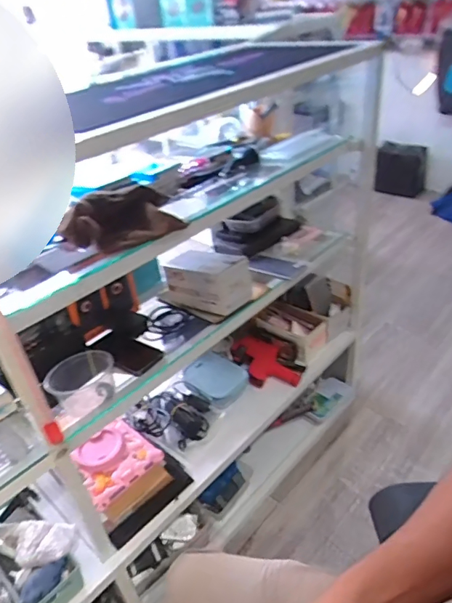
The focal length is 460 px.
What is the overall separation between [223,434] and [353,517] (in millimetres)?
424

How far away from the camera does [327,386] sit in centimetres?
149.8

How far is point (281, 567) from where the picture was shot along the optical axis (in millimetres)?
577

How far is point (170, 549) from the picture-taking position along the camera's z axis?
1090 millimetres

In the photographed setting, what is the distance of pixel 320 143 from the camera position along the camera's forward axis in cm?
110.6

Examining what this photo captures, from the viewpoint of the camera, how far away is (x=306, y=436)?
137.8 cm

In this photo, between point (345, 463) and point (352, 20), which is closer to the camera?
point (345, 463)

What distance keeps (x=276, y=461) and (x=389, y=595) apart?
0.959m

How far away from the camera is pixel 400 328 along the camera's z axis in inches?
72.49

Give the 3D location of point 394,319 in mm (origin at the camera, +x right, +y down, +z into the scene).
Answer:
(681, 72, 1863)

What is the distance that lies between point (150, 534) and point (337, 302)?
0.765m

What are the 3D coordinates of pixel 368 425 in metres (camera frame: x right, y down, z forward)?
(0.443, 0.384, 1.432)

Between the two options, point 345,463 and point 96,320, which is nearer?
point 96,320

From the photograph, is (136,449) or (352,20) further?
(352,20)

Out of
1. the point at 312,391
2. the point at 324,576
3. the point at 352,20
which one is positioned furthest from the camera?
the point at 352,20

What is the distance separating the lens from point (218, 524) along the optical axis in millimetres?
1167

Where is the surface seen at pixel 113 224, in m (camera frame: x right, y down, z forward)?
(-0.201, -0.139, 0.827)

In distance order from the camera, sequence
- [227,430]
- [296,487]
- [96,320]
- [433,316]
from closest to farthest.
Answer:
[96,320], [227,430], [296,487], [433,316]

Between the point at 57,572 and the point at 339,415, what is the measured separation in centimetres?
89.4

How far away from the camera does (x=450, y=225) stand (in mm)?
2312

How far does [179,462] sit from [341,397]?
62.0 cm

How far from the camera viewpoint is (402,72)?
2.206 metres

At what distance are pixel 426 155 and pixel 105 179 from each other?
189.3cm
